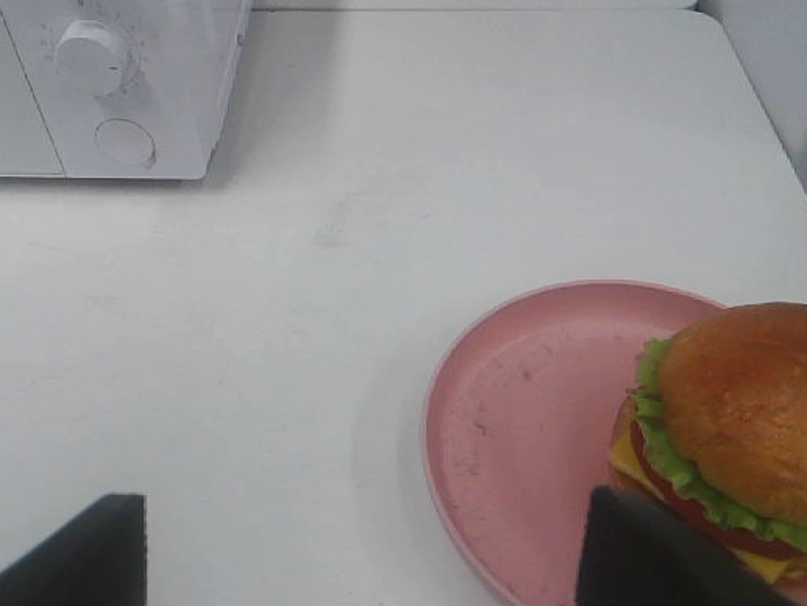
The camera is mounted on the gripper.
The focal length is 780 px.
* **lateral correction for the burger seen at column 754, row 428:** right
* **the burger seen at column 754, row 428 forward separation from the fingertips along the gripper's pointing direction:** 6.7 inches
